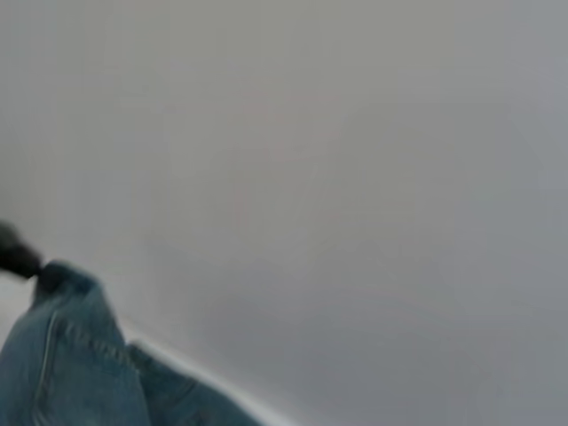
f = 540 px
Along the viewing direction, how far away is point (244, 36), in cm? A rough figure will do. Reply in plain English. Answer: Roughly 45 cm from the viewpoint.
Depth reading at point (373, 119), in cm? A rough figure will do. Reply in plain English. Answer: It's about 41 cm away.
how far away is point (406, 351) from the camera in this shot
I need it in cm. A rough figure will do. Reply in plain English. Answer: The camera is 44 cm from point (406, 351).
